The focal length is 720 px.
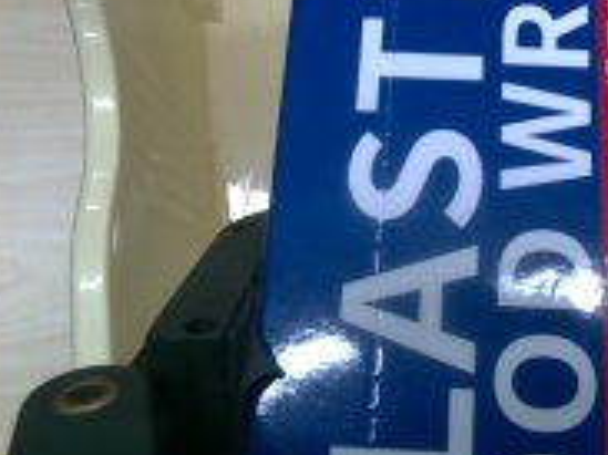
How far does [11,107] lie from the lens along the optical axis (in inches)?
14.76

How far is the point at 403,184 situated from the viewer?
84mm

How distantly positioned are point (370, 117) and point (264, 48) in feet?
0.96

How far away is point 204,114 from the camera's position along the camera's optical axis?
1.161 ft

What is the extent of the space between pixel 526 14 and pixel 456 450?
0.174ft

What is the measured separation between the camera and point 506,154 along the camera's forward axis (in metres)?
0.08

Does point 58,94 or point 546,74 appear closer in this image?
point 546,74

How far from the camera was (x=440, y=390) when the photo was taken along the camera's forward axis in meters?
0.08

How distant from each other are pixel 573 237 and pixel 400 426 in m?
0.03

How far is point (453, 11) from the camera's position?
0.09 metres

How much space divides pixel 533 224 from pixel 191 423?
4.3cm

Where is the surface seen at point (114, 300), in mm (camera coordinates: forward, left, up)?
(207, 50, -20)

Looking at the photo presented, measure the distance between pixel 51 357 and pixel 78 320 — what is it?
170mm

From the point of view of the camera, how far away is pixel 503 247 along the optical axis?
0.263 feet

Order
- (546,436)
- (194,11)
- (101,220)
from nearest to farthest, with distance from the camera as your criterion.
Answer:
(546,436) → (101,220) → (194,11)

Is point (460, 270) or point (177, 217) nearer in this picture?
point (460, 270)

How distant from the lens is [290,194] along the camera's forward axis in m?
0.09

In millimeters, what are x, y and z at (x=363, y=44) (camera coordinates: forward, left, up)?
(89, -8, 23)

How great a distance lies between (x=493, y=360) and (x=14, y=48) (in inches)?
14.04

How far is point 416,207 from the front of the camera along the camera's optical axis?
83mm

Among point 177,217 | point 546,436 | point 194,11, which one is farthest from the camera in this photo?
point 194,11

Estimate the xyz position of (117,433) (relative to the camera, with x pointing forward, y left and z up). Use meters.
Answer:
(0.067, 0.016, -0.018)
